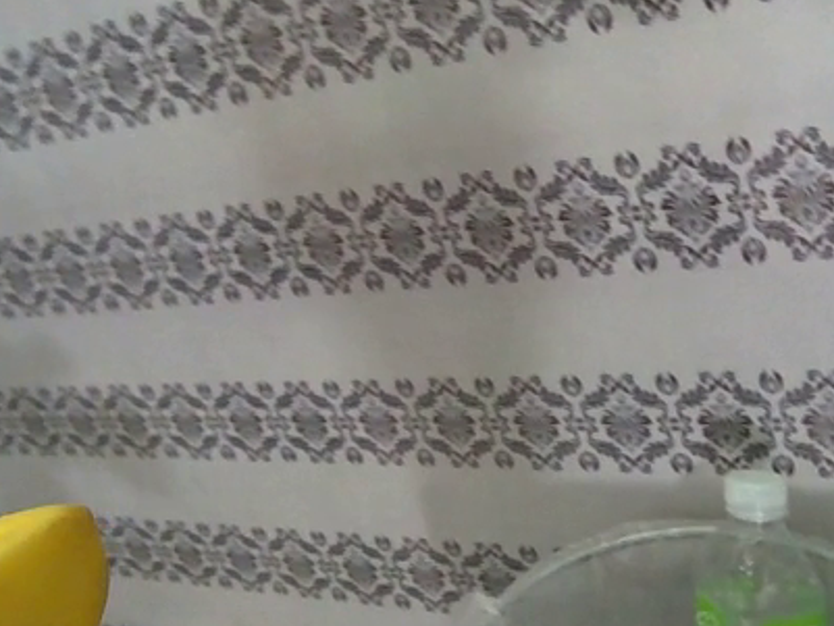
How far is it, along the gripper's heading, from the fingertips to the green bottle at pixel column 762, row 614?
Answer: ~218 mm
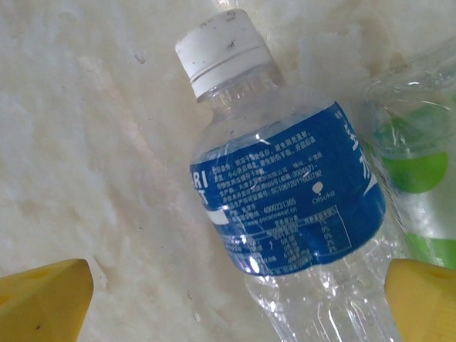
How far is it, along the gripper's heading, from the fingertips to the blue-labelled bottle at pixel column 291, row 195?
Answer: ~11 mm
